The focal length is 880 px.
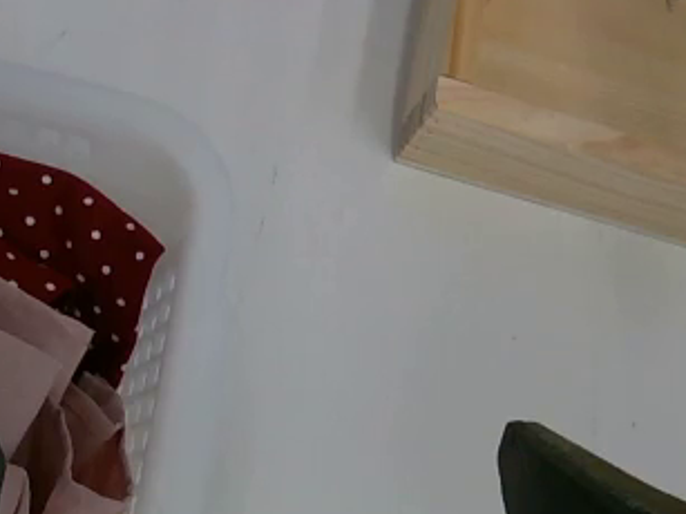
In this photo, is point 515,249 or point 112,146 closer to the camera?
point 112,146

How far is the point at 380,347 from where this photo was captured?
15.31 inches

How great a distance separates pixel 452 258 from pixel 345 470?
0.113 m

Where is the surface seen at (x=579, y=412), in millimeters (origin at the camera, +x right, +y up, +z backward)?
(107, -70, -406)

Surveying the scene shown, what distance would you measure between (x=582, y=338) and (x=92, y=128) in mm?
249

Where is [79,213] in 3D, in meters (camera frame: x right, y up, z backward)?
(-0.091, 0.016, -0.295)

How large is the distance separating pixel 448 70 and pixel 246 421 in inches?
6.81

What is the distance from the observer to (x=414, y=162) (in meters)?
0.421

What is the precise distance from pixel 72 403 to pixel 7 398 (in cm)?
3.3

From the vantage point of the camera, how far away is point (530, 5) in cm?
47.6

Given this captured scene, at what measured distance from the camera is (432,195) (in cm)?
42.3

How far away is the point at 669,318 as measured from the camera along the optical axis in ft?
1.435

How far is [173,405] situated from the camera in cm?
25.9

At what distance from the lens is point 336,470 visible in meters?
0.364

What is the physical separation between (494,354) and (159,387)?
0.186 meters

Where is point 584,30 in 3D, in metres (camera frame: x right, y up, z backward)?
(0.124, 0.118, -0.481)

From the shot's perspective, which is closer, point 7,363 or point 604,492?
point 604,492

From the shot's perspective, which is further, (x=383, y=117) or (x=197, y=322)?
(x=383, y=117)

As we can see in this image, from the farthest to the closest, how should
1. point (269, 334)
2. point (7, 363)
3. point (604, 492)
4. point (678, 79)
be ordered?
point (678, 79)
point (269, 334)
point (7, 363)
point (604, 492)

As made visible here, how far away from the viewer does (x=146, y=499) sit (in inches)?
9.90

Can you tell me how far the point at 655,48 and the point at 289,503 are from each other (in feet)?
1.027

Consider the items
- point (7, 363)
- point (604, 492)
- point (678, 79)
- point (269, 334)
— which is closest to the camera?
point (604, 492)

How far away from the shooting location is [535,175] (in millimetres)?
417
